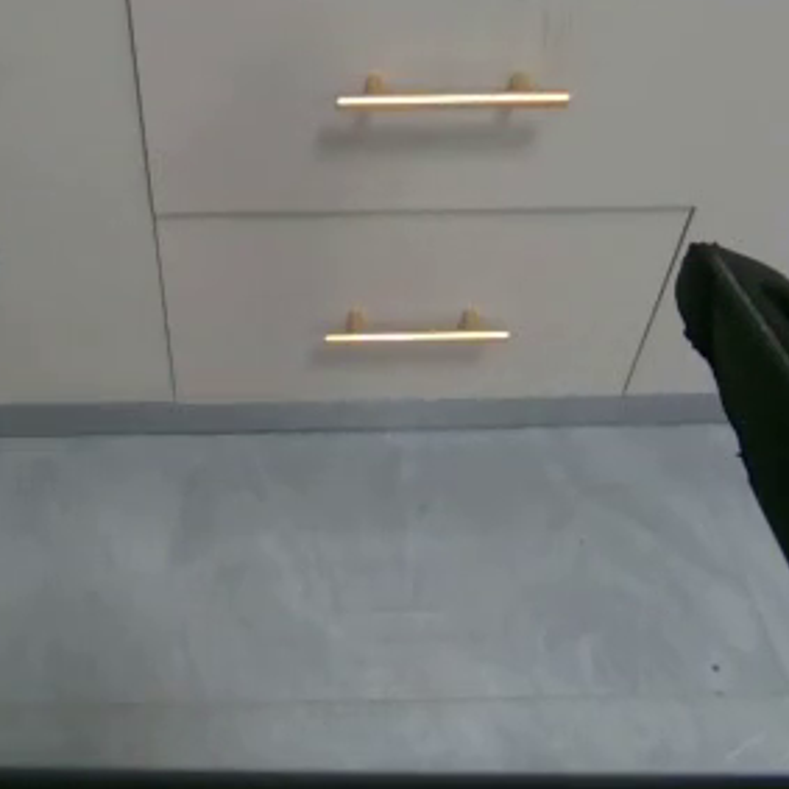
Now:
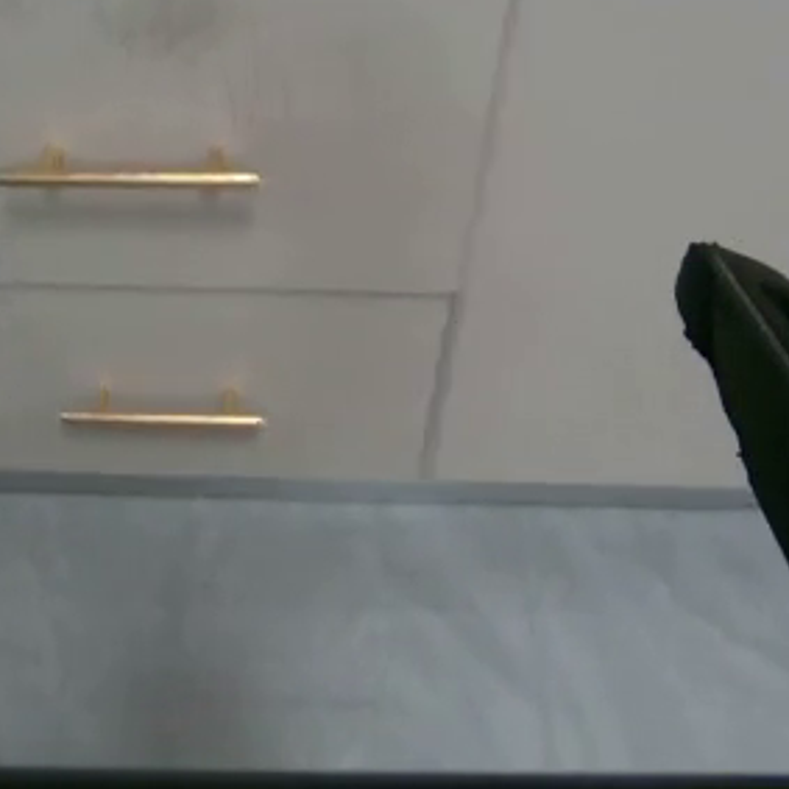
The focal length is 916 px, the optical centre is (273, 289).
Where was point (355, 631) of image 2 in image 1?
[584, 526]
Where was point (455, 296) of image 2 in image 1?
[694, 210]
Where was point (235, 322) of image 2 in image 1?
[494, 240]
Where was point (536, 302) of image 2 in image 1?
[761, 209]
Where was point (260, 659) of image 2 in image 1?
[504, 555]
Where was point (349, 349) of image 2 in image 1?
[589, 263]
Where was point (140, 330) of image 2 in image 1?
[407, 253]
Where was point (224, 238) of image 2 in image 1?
[504, 159]
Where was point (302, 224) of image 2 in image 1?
[577, 142]
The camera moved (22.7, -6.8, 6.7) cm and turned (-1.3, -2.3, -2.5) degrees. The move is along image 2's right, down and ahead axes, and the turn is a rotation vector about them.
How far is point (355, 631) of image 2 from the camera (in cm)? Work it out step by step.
In image 1: (584, 526)
Lens distortion: small
Corrected for the turn = (584, 526) rotated by (1.3, 2.3, 2.5) degrees = (613, 521)
Disparity in x = 613 - 355 = 258 px
Pixels from centre = 613 - 273 = 340 px
Depth = (focal length * move right - pixels from centre * move ahead) / disparity = (916 * 22.7 - 340 * 6.7) / 258 = (20793.2 - 2278) / 258 = 18515.2 / 258 = 71.8 cm
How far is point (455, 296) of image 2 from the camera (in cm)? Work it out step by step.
In image 1: (694, 210)
Lens distortion: small
Corrected for the turn = (694, 210) rotated by (1.3, 2.3, 2.5) degrees = (744, 207)
Disparity in x = 744 - 455 = 289 px
Pixels from centre = 744 - 273 = 471 px
Depth = (focal length * move right - pixels from centre * move ahead) / disparity = (916 * 22.7 - 471 * 6.7) / 289 = (20793.2 - 3155.7) / 289 = 17637.5 / 289 = 61.0 cm
